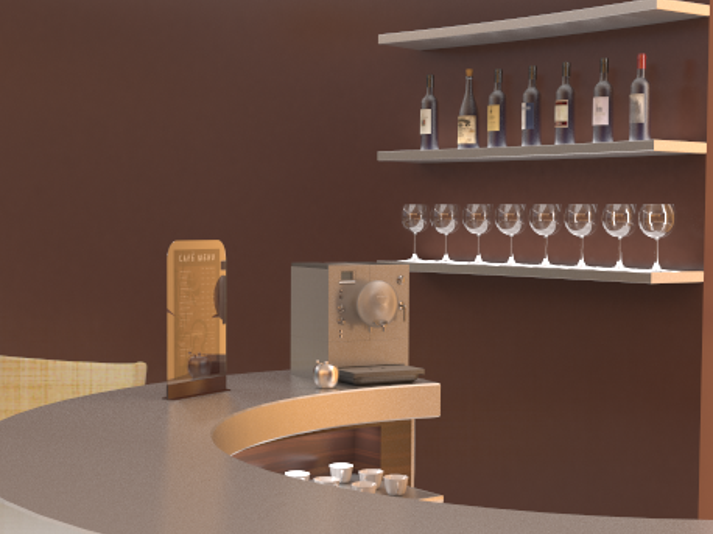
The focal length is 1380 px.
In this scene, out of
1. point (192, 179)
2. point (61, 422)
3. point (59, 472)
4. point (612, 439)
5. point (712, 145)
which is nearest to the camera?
point (59, 472)

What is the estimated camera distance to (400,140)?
5576 millimetres

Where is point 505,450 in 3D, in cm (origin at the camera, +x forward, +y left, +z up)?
(525, -57, -70)

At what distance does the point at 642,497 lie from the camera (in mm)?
4750

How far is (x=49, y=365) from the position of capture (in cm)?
562

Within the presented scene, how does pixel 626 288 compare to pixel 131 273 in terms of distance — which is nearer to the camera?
pixel 626 288

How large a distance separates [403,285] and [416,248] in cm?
145

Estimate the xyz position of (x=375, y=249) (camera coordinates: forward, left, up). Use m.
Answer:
(5.67, -0.08, 0.07)

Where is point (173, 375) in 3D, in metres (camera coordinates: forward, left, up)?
(3.63, 0.48, -0.29)

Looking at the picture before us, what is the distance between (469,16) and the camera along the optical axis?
5330mm

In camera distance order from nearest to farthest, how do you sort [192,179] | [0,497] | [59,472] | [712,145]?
[0,497], [59,472], [712,145], [192,179]

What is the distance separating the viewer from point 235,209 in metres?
6.10

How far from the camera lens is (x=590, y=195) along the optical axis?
4.92m

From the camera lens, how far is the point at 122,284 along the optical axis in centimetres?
642

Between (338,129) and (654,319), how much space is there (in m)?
1.71

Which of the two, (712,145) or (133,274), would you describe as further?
(133,274)

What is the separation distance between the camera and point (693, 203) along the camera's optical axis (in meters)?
4.55

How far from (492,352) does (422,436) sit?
1.67 ft

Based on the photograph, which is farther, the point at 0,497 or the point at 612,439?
the point at 612,439

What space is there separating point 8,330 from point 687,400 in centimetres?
351

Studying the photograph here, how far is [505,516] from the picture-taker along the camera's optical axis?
221 centimetres

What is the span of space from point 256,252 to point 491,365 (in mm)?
1295

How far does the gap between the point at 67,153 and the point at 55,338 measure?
88 centimetres
